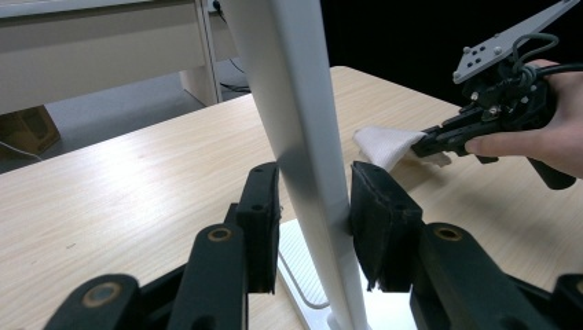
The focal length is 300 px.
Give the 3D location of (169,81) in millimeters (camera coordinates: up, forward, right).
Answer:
(679, 2405, -982)

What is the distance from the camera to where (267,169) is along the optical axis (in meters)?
0.102

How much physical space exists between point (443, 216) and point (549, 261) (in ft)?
0.327

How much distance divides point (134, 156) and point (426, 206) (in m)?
0.412

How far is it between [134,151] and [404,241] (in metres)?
0.467

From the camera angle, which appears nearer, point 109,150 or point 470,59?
point 470,59

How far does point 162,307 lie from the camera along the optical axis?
6.5cm

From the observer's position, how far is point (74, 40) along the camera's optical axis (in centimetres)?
129.8

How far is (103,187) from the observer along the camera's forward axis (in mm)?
388

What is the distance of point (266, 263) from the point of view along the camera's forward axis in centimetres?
7.8

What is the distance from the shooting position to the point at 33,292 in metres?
0.274

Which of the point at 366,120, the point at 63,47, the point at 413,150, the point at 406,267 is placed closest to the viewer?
the point at 406,267

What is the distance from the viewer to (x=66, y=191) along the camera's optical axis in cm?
38.3

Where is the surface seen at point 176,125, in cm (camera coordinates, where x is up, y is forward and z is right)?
(6.9, 51.6, -19.8)

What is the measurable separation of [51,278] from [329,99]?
345mm

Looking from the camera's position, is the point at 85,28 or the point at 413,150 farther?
the point at 85,28

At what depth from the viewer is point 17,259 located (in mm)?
303

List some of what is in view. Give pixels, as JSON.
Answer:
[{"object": "white lamp post", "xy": [303, 131]}]
